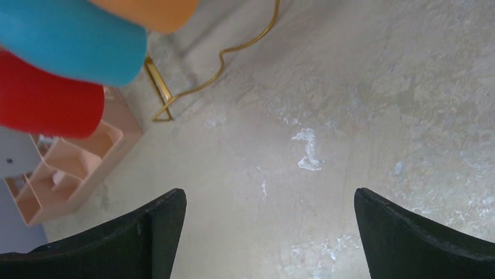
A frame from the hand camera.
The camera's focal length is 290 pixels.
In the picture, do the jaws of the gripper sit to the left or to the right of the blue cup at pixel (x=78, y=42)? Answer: right
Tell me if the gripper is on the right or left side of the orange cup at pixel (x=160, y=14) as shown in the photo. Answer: right
